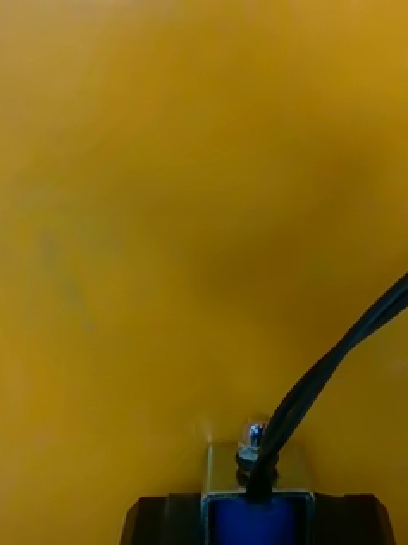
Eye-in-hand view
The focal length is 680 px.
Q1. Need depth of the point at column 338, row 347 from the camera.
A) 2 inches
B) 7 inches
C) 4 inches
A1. C)

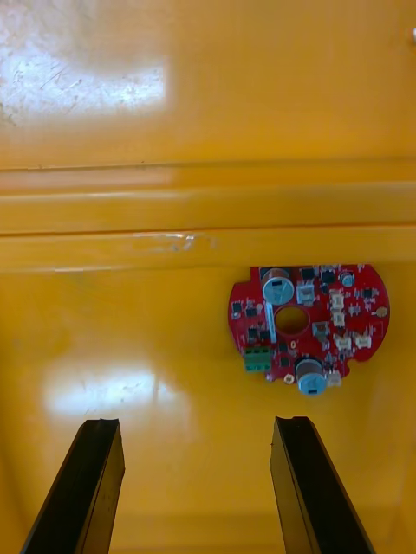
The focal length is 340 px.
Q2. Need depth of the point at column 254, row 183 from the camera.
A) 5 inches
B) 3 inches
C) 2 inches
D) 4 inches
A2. A)

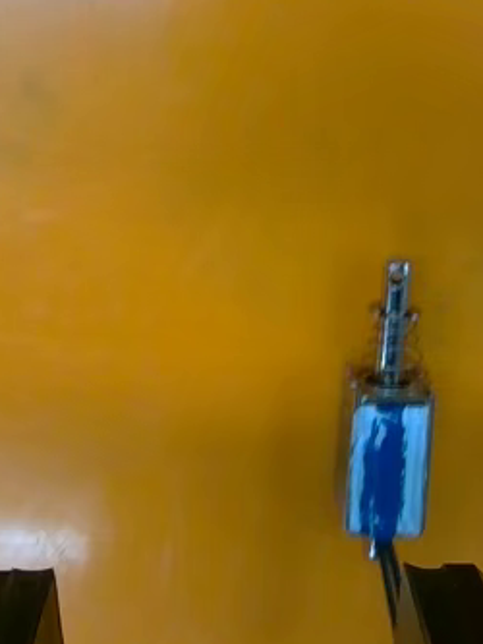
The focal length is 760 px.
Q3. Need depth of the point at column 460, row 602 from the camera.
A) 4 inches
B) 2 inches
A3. A)

